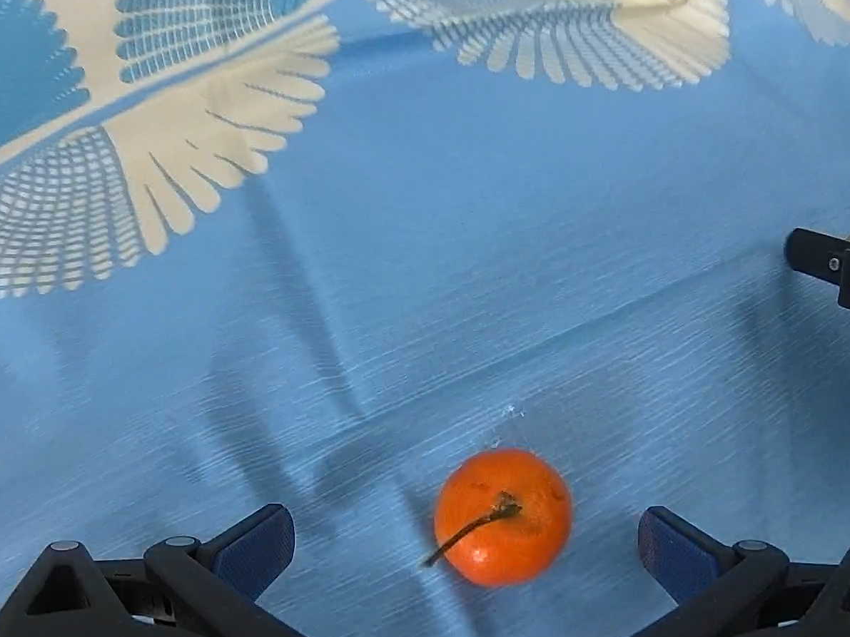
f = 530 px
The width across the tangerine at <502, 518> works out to 1.4 inches.
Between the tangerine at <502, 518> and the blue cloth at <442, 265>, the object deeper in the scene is the blue cloth.
